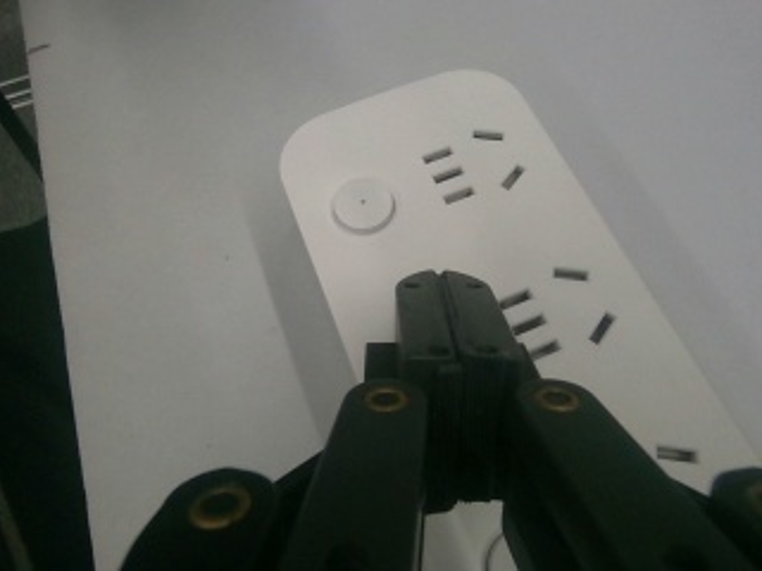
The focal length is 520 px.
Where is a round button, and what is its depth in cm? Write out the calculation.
Position in the image: (365, 205)
Edges: (332, 206), (394, 206)
Span in pixels = 394 - 332 = 62 px
Actual span ~ 1.5 cm
Distance = focal length * actual span / span in pixels = 520 * 1.5 / 62 = 12.6 cm
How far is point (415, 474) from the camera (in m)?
0.056
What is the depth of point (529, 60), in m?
0.184
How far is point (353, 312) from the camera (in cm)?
11.7
